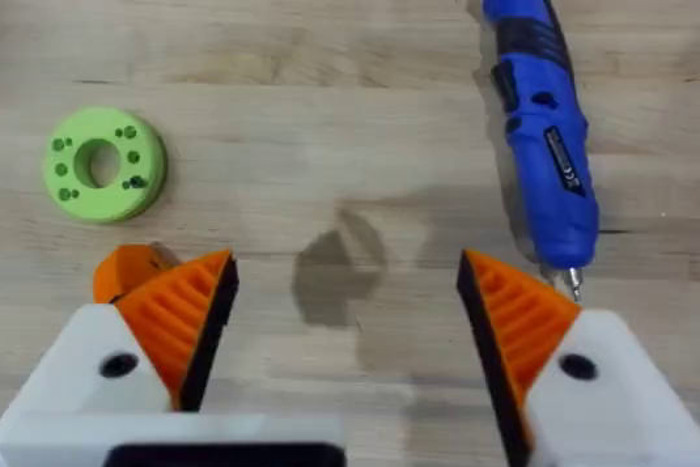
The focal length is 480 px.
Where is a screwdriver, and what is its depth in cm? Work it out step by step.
Position in the image: (543, 131)
Edges: (507, 141), (586, 124)
Apparent span = √((586 − 507)² + (141 − 124)²) = 81 px
Physical span ≈ 5.2 cm
Depth = focal length × physical span / apparent span = 480 × 5.2 / 81 = 30.8 cm
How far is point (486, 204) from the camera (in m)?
0.364
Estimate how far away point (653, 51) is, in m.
0.357
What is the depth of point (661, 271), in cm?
35.4
